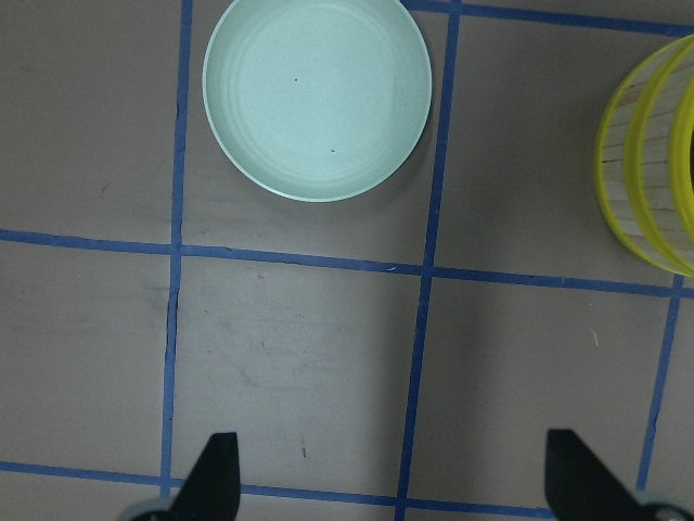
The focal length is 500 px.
Q: Does the surface at (592,402) or the surface at (645,140) sit farther from the camera?
A: the surface at (592,402)
